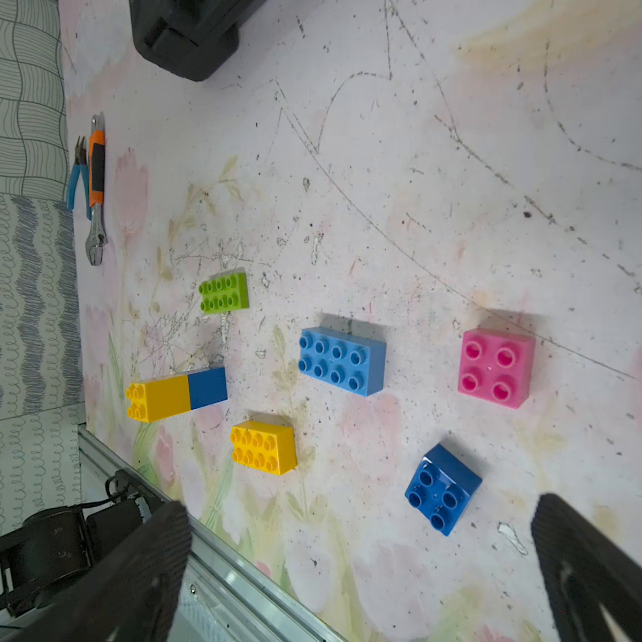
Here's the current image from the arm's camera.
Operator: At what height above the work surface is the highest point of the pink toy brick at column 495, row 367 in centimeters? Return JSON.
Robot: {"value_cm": 2.4}
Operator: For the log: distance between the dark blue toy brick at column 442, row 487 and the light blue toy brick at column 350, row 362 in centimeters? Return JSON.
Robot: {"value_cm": 8.9}
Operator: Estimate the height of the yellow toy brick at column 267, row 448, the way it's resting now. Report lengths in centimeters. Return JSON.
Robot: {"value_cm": 2.2}
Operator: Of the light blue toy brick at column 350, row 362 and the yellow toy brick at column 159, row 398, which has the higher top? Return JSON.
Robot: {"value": "yellow toy brick"}
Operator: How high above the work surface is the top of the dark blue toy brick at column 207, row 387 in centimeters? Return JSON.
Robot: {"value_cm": 3.3}
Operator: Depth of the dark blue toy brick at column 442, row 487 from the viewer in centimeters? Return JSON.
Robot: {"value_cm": 20.6}
